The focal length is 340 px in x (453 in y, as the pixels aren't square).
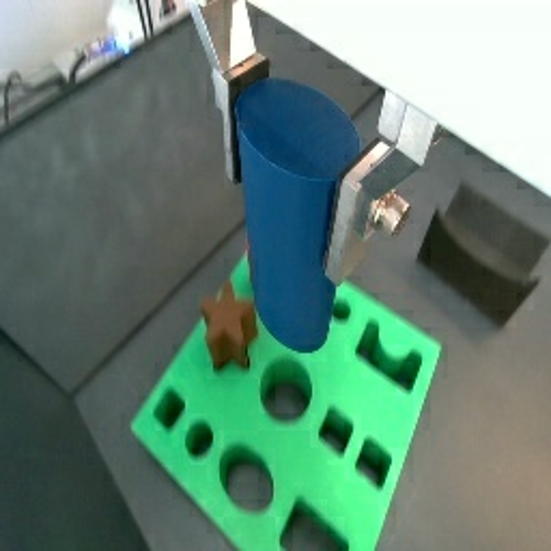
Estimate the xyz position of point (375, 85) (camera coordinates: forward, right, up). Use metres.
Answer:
(0.616, 0.196, 0.266)

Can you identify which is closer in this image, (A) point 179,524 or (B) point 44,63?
(A) point 179,524

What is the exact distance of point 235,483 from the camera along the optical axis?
34.7 centimetres

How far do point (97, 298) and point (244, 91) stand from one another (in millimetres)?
338

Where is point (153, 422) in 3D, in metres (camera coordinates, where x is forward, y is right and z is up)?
(0.330, -0.113, -0.107)

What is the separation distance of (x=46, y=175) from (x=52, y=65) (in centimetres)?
47.1

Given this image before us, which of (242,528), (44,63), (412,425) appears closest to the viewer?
(242,528)

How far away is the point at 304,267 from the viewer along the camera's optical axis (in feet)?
0.492

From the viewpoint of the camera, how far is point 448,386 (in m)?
0.384

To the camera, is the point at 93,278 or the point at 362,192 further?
the point at 93,278

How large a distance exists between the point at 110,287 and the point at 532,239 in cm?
53.7

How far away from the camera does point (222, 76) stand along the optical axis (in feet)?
0.446

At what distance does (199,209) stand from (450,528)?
397 millimetres

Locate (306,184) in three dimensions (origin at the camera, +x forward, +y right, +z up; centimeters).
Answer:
(11.8, 1.3, 2.5)

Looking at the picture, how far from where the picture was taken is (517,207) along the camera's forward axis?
49.5 cm

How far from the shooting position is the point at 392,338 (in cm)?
35.9

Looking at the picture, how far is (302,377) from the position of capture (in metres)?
0.367

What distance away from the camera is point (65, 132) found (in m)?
0.378

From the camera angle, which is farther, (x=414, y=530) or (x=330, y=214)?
(x=414, y=530)

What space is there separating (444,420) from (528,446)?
0.084 metres

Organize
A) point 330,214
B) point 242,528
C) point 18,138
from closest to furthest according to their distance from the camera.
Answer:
point 330,214, point 242,528, point 18,138

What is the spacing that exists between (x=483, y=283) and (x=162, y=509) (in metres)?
0.409

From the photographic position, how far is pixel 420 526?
32.5 centimetres
